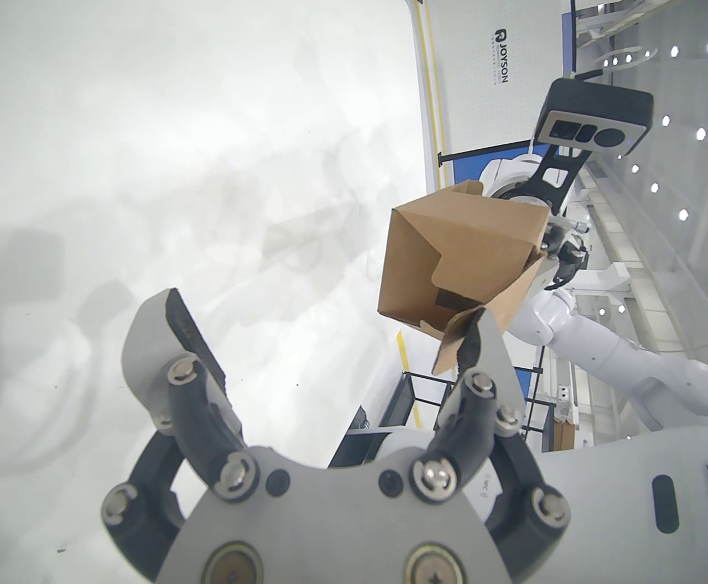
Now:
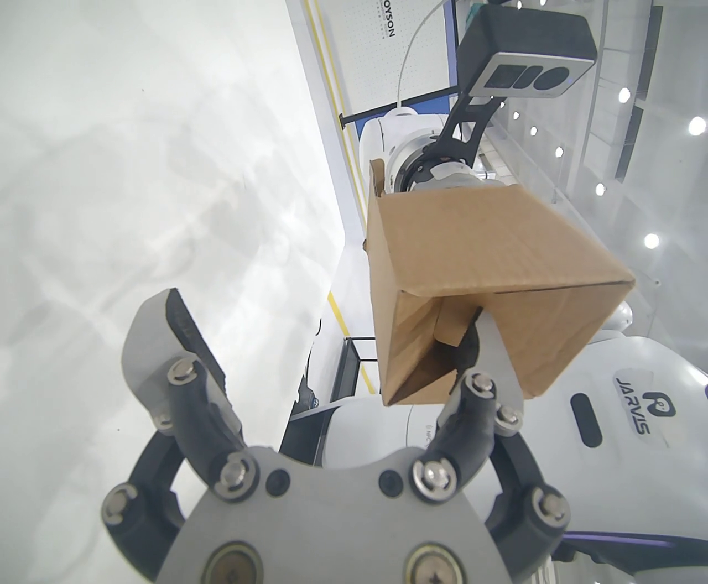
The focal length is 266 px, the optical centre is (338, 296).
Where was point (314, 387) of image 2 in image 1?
[367, 409]
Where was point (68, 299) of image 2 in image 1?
[239, 273]
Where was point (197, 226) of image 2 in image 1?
[322, 238]
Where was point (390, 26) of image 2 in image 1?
[504, 73]
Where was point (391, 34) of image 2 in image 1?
[504, 80]
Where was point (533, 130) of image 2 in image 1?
[654, 187]
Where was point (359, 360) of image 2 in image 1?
[414, 398]
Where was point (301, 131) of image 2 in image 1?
[410, 169]
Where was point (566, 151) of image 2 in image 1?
[692, 215]
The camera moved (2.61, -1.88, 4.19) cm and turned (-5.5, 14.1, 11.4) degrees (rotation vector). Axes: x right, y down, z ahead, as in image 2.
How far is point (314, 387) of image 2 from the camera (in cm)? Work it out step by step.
Match in image 1: (367, 409)
Lens distortion: small
Corrected for the turn = (367, 409) rotated by (5.5, -14.1, -11.4) degrees = (320, 378)
Parallax in y = 378 − 387 = -9 px, too small to triangulate
Depth ≈ 177.7 cm
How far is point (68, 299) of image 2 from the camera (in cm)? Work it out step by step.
Match in image 1: (239, 273)
Lens distortion: too large to triangulate
Depth ≈ 15.2 cm
